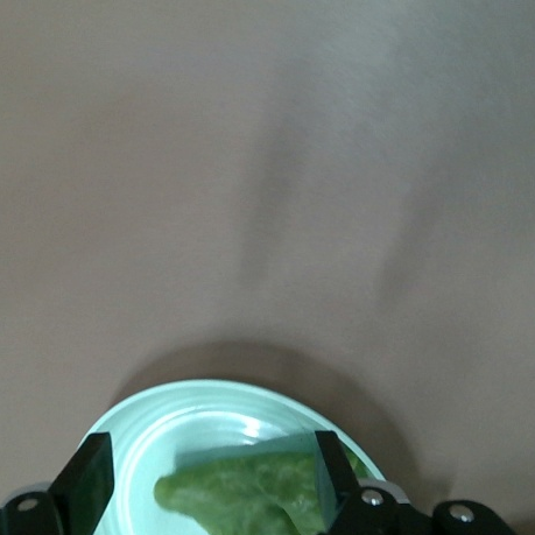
side shift to align with the mint green plate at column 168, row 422 ... 0.028 metres left
forward fingertip travel left to the mint green plate ... 0.075 metres
